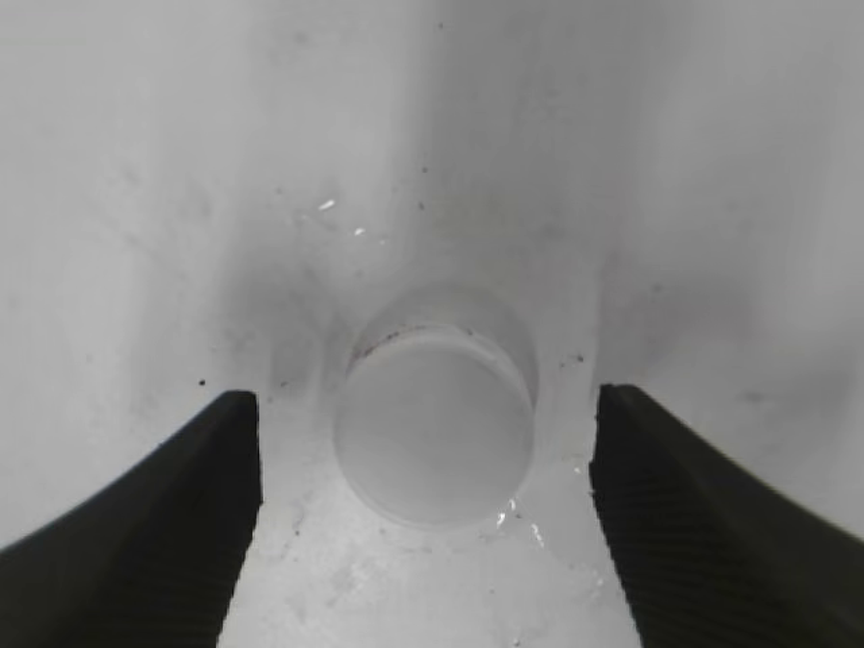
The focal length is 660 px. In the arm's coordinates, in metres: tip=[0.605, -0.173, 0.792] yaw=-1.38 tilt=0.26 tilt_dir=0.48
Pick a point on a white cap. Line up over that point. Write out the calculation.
White cap: pixel (432, 425)
Where the gripper would land: (432, 411)
Offset right in the picture ≈ 0.000 m
Offset up in the picture ≈ -0.003 m
Picture right, in the arm's axes = (cos(yaw), sin(yaw)) = (cos(-1.38), sin(-1.38)) = (0.190, -0.982)
Picture up, in the arm's axes = (-sin(yaw), cos(yaw)) = (0.982, 0.190)
Move = offset right × picture right + offset up × picture up = 0.000 × (0.190, -0.982) + (-0.003) × (0.982, 0.190) = (-0.003, -0.001) m
Target = tip + move = (0.605, -0.173) + (-0.003, -0.001) = (0.602, -0.174) m
Length of the move = √((-0.003)² + (-0.001)²) = 0.003 m
Already lined up (within 0.02 m)? 0.003 < 0.02, so yes
